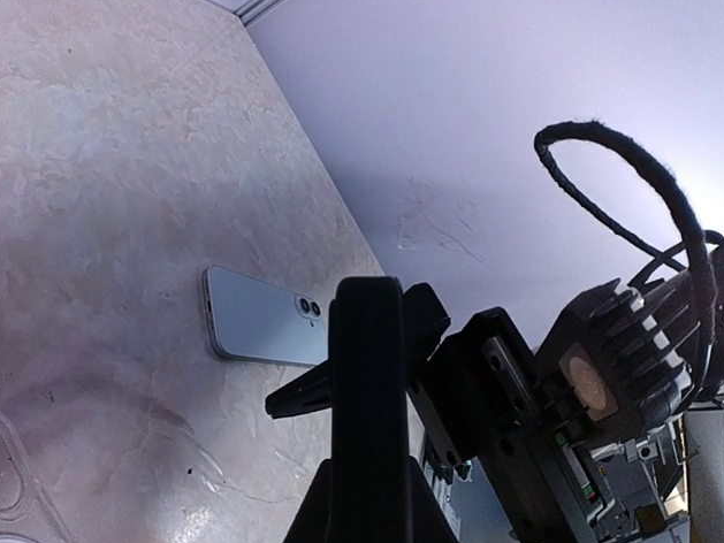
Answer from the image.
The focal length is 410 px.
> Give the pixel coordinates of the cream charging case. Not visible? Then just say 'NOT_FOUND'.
NOT_FOUND
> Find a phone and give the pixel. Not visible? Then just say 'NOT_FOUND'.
(261, 319)
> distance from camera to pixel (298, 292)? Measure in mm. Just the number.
396
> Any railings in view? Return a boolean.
False
